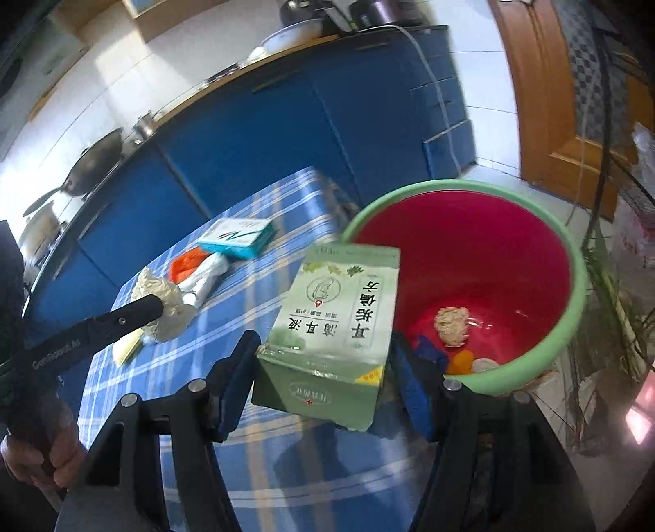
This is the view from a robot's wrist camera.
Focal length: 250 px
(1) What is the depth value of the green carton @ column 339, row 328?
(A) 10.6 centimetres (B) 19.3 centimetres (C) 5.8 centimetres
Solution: A
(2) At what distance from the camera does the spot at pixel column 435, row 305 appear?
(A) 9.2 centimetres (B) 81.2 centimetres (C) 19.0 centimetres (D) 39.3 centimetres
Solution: D
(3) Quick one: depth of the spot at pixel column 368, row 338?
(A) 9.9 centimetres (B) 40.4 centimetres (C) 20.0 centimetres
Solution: A
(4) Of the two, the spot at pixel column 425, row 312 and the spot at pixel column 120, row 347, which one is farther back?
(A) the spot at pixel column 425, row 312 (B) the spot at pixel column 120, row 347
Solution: A
